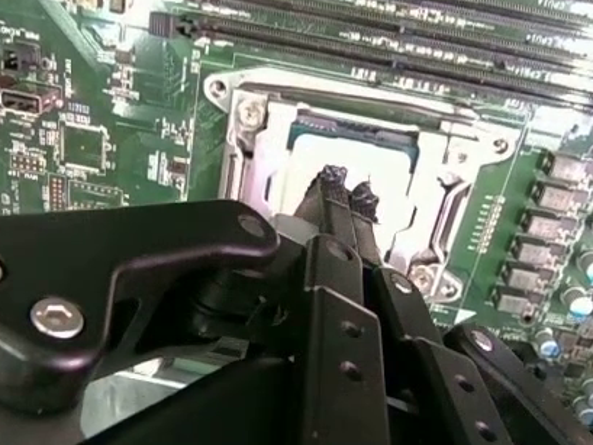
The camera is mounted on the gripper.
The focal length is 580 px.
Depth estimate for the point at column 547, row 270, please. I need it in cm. 20.6 centimetres.
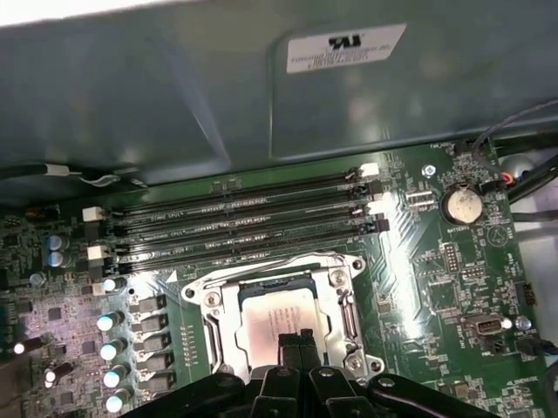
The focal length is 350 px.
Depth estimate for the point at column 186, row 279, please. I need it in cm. 19.1 centimetres.
